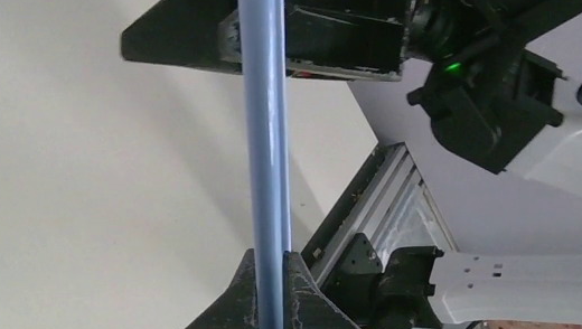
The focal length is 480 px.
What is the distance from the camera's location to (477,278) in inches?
18.42

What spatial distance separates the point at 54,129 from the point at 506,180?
0.65 m

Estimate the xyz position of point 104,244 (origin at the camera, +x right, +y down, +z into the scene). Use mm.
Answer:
(-160, 69, 406)

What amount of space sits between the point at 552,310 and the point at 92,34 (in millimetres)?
484

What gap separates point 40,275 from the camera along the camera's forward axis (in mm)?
363

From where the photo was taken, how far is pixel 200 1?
250 millimetres

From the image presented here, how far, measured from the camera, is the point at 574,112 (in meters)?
0.31

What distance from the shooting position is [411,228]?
774mm

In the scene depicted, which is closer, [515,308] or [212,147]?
[515,308]

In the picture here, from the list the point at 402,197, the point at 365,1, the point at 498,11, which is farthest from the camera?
the point at 402,197

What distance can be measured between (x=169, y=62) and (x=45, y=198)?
0.20 metres

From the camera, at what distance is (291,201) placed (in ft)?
1.93

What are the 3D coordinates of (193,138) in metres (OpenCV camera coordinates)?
(-0.102, -0.027, 0.500)

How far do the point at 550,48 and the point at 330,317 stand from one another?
25.60 inches

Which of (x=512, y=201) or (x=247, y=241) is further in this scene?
(x=512, y=201)

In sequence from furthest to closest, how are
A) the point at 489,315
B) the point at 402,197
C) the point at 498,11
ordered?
the point at 402,197 > the point at 489,315 > the point at 498,11

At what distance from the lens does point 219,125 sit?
53.1 centimetres

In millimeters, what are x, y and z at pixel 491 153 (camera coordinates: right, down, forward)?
(134, -7, 324)

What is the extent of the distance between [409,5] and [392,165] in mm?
581

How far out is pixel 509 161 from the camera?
0.32m

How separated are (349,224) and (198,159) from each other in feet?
0.83

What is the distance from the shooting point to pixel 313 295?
10.2 cm

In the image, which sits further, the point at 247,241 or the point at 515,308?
the point at 247,241
